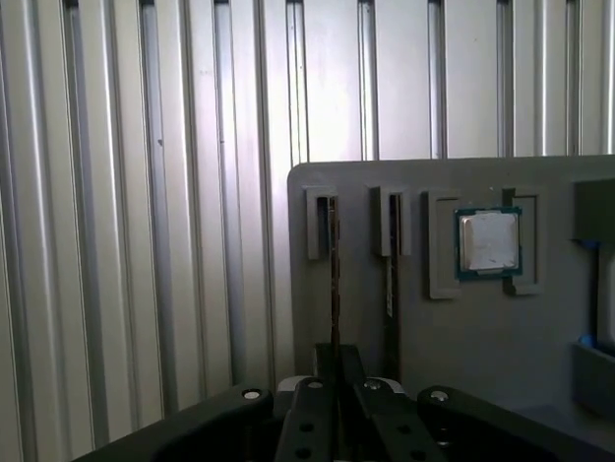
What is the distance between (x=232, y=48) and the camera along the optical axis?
8.35 inches

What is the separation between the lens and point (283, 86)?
0.214 metres

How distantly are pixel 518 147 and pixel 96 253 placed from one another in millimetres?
244

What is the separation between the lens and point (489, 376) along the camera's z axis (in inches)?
8.56

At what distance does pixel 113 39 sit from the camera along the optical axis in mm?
210

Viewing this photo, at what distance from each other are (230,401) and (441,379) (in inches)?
6.11

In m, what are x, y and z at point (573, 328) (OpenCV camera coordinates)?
(0.152, 0.056, 0.219)

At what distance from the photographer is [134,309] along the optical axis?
215 millimetres

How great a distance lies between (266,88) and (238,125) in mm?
25

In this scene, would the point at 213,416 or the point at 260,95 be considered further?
the point at 260,95

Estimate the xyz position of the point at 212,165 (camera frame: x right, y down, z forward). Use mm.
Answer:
(-52, -36, 214)

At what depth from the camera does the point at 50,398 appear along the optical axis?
21.6 cm

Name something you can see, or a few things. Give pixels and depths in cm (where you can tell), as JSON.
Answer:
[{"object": "grey holder", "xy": [544, 340], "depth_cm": 21.8}, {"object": "ram", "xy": [333, 261]}, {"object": "square silver processor chip", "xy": [490, 241], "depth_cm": 20.2}]

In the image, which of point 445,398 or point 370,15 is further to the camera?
point 370,15

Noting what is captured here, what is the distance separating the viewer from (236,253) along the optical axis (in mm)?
217

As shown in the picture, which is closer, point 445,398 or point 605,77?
point 445,398

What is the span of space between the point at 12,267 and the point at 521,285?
27.7 centimetres

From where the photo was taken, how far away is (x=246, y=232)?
216mm
